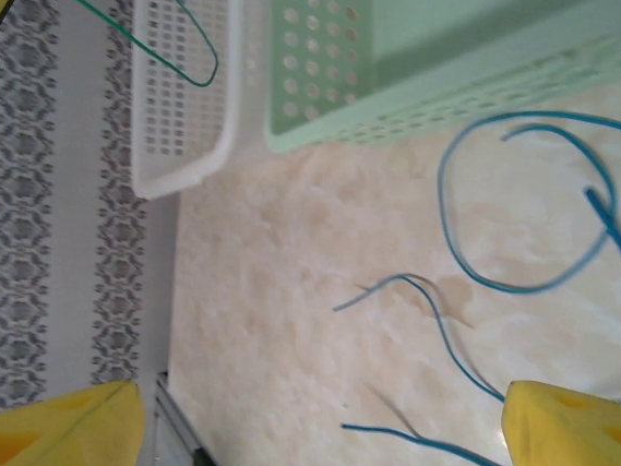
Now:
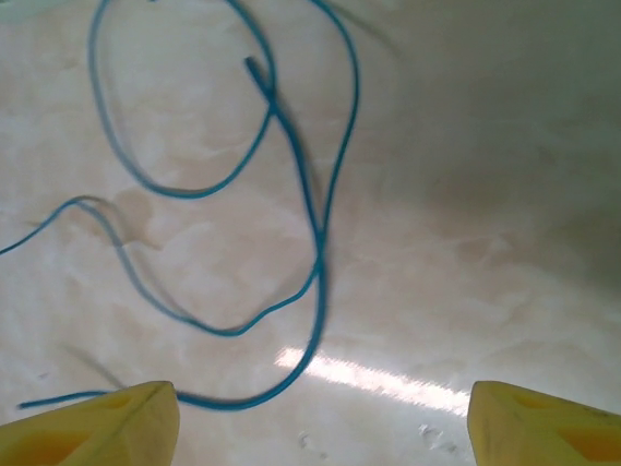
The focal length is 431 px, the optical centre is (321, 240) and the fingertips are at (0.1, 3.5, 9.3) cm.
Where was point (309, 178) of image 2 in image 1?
out of view
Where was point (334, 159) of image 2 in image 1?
out of view
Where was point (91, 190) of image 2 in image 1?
[416, 270]
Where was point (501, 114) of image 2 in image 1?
out of view
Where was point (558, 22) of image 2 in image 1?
out of view
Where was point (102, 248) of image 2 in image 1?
[419, 316]
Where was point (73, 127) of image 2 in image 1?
[411, 221]
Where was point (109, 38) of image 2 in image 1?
[455, 161]
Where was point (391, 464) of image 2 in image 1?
out of view
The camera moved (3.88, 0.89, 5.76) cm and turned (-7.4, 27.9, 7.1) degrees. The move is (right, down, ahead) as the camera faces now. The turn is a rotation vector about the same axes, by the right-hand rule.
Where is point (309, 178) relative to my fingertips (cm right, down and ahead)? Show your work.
Same point in image 1: out of view, so can't triangulate
Estimated depth ≈ 15.2 cm
Right of the camera = (x − centre x) × depth ÷ focal length = (309 − 321) × 15.2 ÷ 431 = -0.4 cm
Down from the camera = (y − centre y) × depth ÷ focal length = (178 − 240) × 15.2 ÷ 431 = -2.2 cm
Offset = (right, down, depth) − fingertips = (-0.4, -2.2, 15.2) − (0.1, 3.5, 9.3) = (-0.5, -5.7, 5.9) cm
If I closed now, would that point be between the fingertips? no
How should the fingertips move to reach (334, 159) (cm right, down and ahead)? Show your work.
Same point in image 1: out of view, so can't triangulate
Estimated depth ≈ 14.7 cm
Right of the camera = (x − centre x) × depth ÷ focal length = (334 − 321) × 14.7 ÷ 431 = 0.4 cm
Down from the camera = (y − centre y) × depth ÷ focal length = (159 − 240) × 14.7 ÷ 431 = -2.8 cm
Offset = (right, down, depth) − fingertips = (0.4, -2.8, 14.7) − (0.1, 3.5, 9.3) = (0.3, -6.3, 5.4) cm
If I closed now, would that point be between the fingertips? no
